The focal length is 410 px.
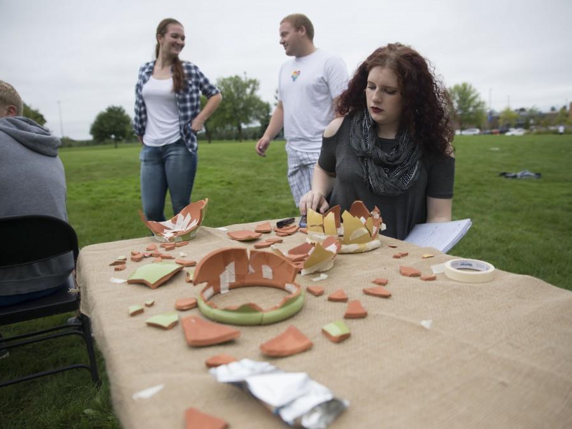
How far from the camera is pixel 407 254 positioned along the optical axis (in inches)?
61.3

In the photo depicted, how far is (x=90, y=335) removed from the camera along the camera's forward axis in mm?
2225

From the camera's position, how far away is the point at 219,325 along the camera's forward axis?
97cm

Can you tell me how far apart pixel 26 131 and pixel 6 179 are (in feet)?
1.01

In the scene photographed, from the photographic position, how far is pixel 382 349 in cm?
88

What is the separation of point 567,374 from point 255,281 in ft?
2.75

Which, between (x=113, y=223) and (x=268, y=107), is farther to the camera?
(x=268, y=107)

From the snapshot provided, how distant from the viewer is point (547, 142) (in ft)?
75.6

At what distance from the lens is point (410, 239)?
6.81 feet

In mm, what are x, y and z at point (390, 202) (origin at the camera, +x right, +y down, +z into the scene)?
(557, -64, 2189)

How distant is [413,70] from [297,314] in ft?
4.96

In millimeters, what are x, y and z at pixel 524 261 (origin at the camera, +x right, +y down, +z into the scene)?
(2670, 520, 4525)

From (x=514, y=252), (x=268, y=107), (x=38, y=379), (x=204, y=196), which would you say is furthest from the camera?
(x=268, y=107)

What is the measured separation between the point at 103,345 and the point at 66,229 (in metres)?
1.28

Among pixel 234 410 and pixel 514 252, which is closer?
pixel 234 410

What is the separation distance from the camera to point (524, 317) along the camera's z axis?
3.25ft

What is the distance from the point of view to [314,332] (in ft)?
3.18

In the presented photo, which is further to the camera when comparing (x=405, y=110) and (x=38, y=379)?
(x=38, y=379)

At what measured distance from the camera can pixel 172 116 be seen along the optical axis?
3632mm

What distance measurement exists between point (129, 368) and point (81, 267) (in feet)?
3.30

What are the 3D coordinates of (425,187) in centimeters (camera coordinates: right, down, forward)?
(75, -15, 219)

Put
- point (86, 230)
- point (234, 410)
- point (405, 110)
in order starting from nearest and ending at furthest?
1. point (234, 410)
2. point (405, 110)
3. point (86, 230)

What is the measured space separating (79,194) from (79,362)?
309 inches
